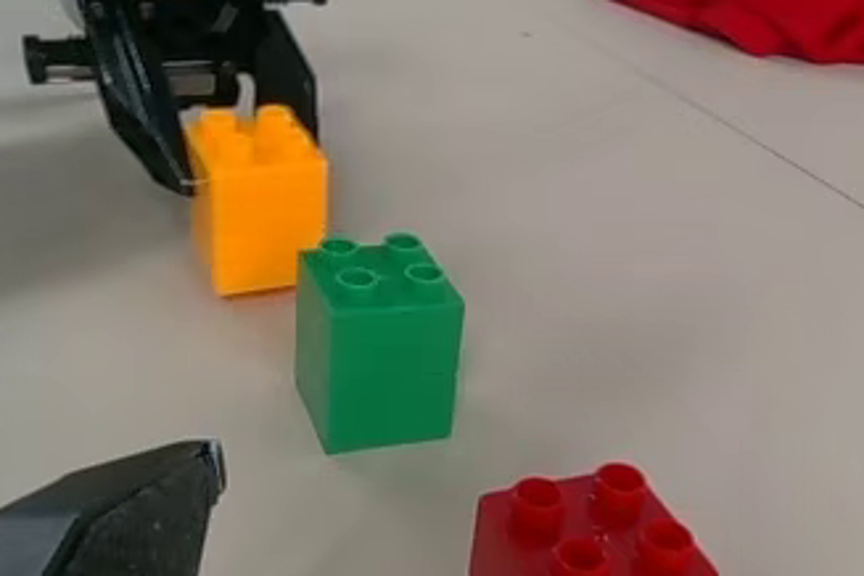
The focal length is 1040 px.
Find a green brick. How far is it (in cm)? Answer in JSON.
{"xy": [381, 313], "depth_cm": 23.1}
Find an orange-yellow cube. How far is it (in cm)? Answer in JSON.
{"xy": [260, 207], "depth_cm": 28.8}
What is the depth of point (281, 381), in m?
0.268
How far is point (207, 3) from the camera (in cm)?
32.9
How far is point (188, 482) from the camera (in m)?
0.098
